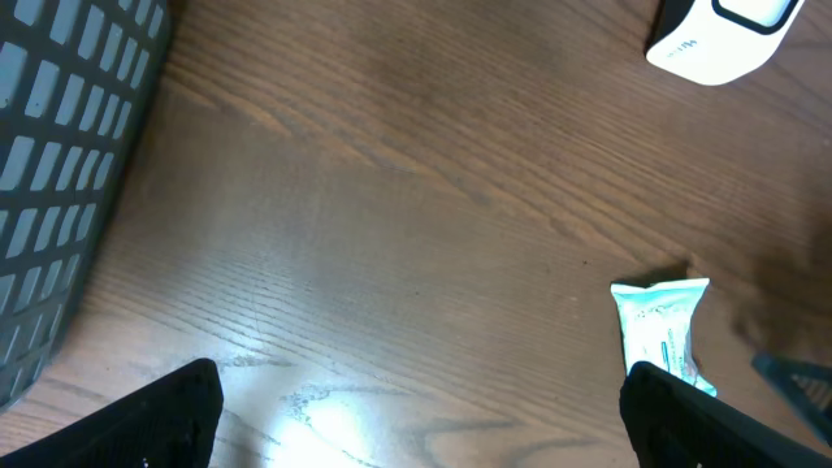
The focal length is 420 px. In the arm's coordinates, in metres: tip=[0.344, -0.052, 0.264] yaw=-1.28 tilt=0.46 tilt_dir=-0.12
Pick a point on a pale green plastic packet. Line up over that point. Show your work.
Pale green plastic packet: pixel (657, 307)
Going straight down, the gripper lands at: (354, 261)
Error right in the picture ≈ 0.303 m
Error up in the picture ≈ -0.048 m
Picture right, in the arm's axes = (cos(yaw), sin(yaw)) = (cos(-1.28), sin(-1.28)) = (0.287, -0.958)
Picture up, in the arm's axes = (-sin(yaw), cos(yaw)) = (0.958, 0.287)
Move = error right * picture right + error up * picture up = 0.303 * (0.287, -0.958) + (-0.048) * (0.958, 0.287) = (0.041, -0.304) m
Goal = tip + move = (0.344, -0.052) + (0.041, -0.304) = (0.385, -0.356) m
Length of the move = sqrt(0.041^2 + (-0.304)^2) = 0.307 m
Lined up already (within 0.02 m)? 0.307 >= 0.02, so no
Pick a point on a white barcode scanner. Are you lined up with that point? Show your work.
White barcode scanner: pixel (718, 37)
Going straight down, the gripper lands at: (354, 261)
Error right in the picture ≈ 0.297 m
Error up in the picture ≈ 0.194 m
Picture right, in the arm's axes = (cos(yaw), sin(yaw)) = (cos(-1.28), sin(-1.28)) = (0.287, -0.958)
Picture up, in the arm's axes = (-sin(yaw), cos(yaw)) = (0.958, 0.287)
Move = error right * picture right + error up * picture up = 0.297 * (0.287, -0.958) + 0.194 * (0.958, 0.287) = (0.271, -0.229) m
Goal = tip + move = (0.344, -0.052) + (0.271, -0.229) = (0.615, -0.281) m
Length of the move = sqrt(0.271^2 + (-0.229)^2) = 0.355 m
Lined up (within 0.02 m)? 0.355 >= 0.02, so no
